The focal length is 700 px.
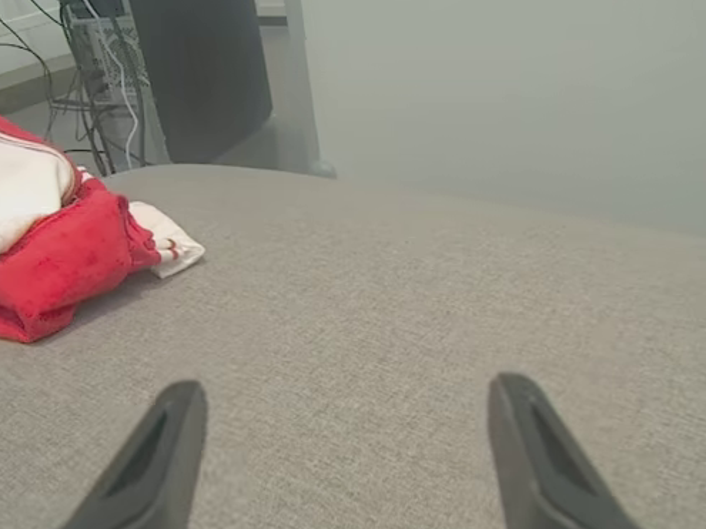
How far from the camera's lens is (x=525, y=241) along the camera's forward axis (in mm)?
392

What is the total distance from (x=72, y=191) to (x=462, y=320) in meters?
0.252

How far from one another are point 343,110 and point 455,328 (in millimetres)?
482

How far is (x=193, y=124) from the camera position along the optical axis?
1.216m

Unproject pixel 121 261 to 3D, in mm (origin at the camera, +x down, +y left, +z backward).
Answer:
(-1, 118, -355)

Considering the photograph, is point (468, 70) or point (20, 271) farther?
point (468, 70)

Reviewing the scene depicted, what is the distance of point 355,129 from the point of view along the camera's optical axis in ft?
2.475

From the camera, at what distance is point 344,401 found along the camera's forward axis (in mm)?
278

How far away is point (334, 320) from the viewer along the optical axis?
33.2 centimetres

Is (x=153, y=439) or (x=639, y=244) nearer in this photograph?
(x=153, y=439)

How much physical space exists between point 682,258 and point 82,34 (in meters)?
0.997

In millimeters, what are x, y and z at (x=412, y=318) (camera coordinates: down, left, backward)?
(25, -27, -325)

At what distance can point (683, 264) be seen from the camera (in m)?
0.356

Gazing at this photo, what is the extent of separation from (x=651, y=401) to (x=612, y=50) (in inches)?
16.32

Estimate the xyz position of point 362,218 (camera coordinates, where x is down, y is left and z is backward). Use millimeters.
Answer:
(-29, -6, -445)

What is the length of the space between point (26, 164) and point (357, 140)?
1.341ft

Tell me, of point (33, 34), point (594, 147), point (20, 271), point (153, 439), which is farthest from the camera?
point (33, 34)

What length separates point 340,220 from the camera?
0.444 metres

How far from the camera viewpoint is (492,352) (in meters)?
0.296

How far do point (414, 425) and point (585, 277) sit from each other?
13.7 centimetres

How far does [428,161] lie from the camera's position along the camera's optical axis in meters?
0.730

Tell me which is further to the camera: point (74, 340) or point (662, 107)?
point (662, 107)

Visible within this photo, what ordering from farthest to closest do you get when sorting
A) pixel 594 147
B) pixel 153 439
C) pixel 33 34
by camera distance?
pixel 33 34, pixel 594 147, pixel 153 439
